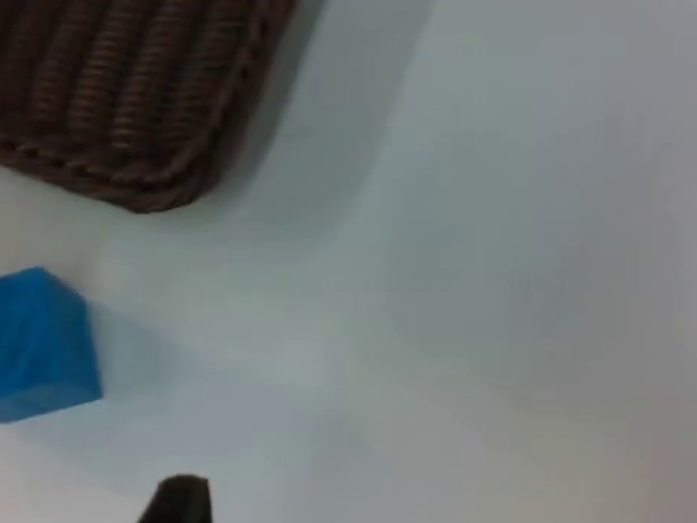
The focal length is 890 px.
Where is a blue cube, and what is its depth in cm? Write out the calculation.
Position in the image: (12, 333)
Edge pixels: (3, 276), (27, 416)
Size in pixels = √((27 − 3)² + (416 − 276)²) = 142 px
Physical size ≈ 6.2 cm
Distance = focal length × physical size ÷ size in pixels = 890 × 6.2 ÷ 142 = 38.9 cm
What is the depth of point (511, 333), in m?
0.369
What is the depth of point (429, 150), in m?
0.399
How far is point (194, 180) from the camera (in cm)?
34.9
